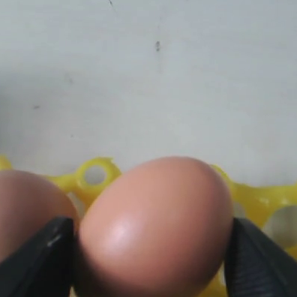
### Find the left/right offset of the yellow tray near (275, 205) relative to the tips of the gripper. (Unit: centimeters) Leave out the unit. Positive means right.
5.8

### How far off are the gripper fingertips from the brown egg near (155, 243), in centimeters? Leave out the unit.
2.6

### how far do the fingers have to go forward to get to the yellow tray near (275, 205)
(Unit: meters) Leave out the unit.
0.052

